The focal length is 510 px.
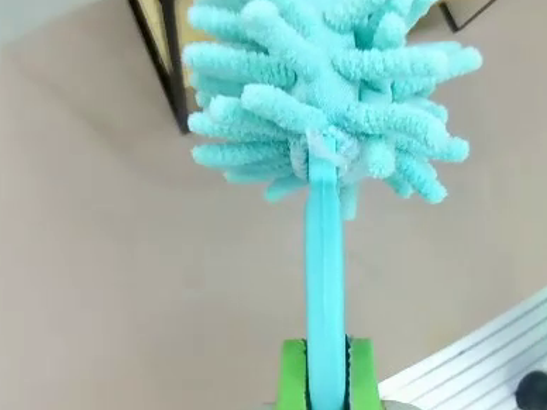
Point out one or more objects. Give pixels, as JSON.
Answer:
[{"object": "duster", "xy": [323, 38]}]

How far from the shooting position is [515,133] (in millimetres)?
662

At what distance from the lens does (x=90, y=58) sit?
0.601 meters

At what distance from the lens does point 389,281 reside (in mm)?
623

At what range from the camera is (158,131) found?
1.985 feet

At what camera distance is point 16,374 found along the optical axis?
1.835ft

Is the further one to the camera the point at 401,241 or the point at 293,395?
the point at 401,241

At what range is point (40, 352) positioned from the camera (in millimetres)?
566

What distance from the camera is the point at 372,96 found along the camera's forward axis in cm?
11.8

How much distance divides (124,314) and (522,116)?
597 millimetres

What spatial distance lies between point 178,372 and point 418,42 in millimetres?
529

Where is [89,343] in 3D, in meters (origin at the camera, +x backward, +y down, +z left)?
(-0.574, 0.164, 0.223)

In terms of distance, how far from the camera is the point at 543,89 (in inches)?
26.58

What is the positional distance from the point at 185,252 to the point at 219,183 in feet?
0.299

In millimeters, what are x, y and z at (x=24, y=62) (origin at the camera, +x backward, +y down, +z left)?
(-590, -185, 320)

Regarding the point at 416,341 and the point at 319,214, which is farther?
the point at 416,341

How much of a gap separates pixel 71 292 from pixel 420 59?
21.88 inches

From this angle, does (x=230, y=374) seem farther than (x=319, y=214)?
Yes
